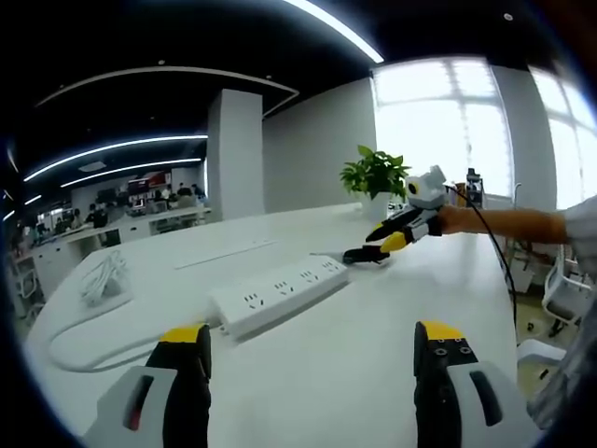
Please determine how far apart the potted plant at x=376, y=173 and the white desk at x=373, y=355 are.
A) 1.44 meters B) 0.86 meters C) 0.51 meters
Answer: B
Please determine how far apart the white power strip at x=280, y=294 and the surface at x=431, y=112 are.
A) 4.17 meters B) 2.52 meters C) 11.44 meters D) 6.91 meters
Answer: B
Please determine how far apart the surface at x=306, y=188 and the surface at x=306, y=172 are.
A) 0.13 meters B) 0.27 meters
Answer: B
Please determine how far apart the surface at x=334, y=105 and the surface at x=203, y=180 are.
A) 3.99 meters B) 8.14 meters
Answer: A
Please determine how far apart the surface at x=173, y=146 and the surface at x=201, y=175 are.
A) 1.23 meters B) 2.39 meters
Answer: A
